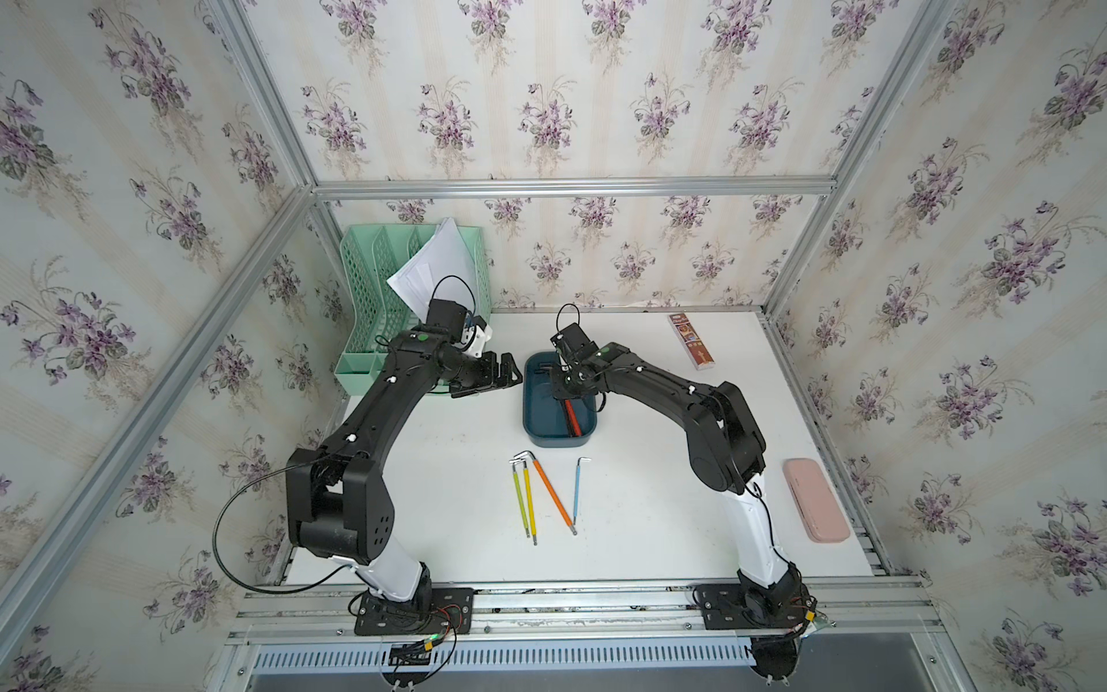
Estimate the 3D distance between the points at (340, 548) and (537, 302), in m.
0.89
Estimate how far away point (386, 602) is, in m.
0.63
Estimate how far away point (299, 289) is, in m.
0.95
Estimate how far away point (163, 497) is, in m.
0.62
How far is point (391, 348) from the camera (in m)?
0.59
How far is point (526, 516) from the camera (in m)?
0.86
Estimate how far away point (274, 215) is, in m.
0.86
